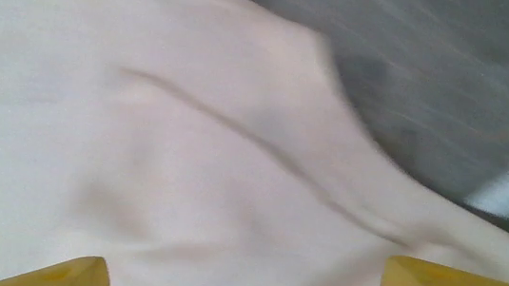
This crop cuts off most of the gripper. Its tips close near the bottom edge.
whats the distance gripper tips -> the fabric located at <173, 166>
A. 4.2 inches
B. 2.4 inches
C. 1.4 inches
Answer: A.
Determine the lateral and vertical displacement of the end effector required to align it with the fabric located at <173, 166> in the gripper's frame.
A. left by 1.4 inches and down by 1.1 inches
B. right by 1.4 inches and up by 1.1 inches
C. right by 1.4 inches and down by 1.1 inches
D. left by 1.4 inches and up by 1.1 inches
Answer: A.
